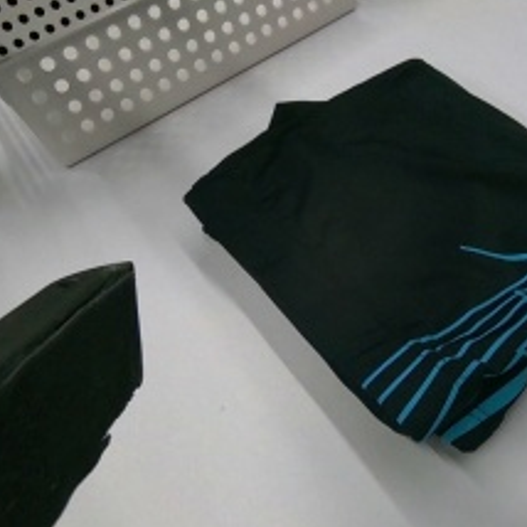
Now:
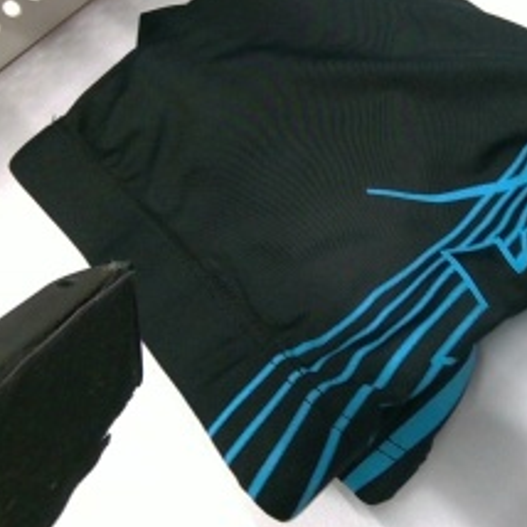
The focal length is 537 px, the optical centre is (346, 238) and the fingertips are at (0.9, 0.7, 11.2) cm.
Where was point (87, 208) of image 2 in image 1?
[250, 236]
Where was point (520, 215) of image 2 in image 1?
out of view
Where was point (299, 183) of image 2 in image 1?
[410, 236]
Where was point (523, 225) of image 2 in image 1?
out of view
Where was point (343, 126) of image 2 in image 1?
[440, 202]
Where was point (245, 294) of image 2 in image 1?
[377, 304]
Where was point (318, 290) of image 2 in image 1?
[431, 305]
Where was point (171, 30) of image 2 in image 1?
[311, 119]
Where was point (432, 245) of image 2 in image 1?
[508, 285]
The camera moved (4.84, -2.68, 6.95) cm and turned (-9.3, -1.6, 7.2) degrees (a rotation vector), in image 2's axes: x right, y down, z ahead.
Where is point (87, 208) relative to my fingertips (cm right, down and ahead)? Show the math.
Match in image 1: (250, 236)
Lens distortion: small
Corrected for the turn = (250, 236) rotated by (9.3, 1.6, -7.2) degrees = (259, 160)
Parallax in x = 259 - 87 = 172 px
Pixels from centre = 259 - 346 = -87 px
Depth = (focal length * move right - pixels from centre * move ahead) / parallax = (537 * 4.84 - (-87) * 6.95) / 172 = (2599.08 - (-604.65)) / 172 = 3203.73 / 172 = 18.6 cm
Right of the camera = (x - centre x) * depth / focal length = (87 - 346) * 18.6 / 537 = -9.0 cm
Down from the camera = (y - centre y) * depth / focal length = (208 - 238) * 18.6 / 537 = -1.0 cm
Offset = (right, down, depth) - fingertips = (-9.0, -1.0, 18.6) - (0.9, 0.7, 11.2) = (-9.9, -1.7, 7.4) cm
Between the fingers? no
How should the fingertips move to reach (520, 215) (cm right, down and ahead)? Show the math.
Match in image 1: out of view, so can't triangulate
Estimated depth ~ 13.9 cm
Right of the camera = (x - centre x) * depth / focal length = (520 - 346) * 13.9 / 537 = 4.5 cm
Down from the camera = (y - centre y) * depth / focal length = (215 - 238) * 13.9 / 537 = -0.6 cm
Offset = (right, down, depth) - fingertips = (4.5, -0.6, 13.9) - (0.9, 0.7, 11.2) = (3.6, -1.3, 2.7) cm
Between the fingers? no
